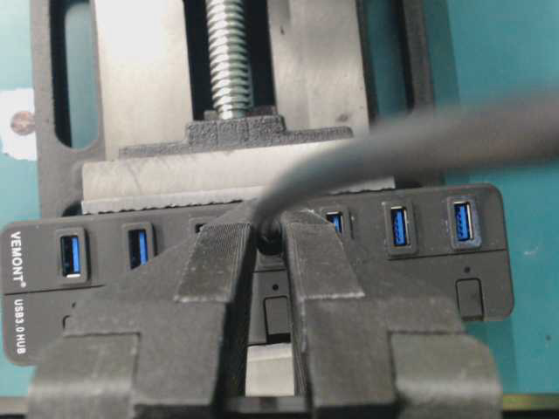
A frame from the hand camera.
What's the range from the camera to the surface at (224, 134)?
About 19.1 cm.
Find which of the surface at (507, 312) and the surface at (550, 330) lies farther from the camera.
The surface at (550, 330).
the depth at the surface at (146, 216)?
About 18.3 cm.
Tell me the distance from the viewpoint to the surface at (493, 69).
About 24.6 cm.
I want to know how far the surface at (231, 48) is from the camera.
About 19.6 cm.
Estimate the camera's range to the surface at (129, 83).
About 21.0 cm.
